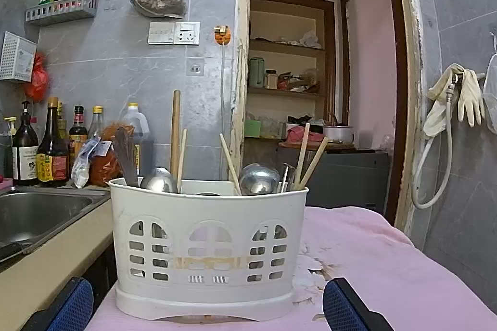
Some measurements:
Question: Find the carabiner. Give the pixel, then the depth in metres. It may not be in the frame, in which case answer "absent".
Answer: absent

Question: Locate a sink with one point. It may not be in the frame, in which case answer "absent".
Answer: (21, 213)

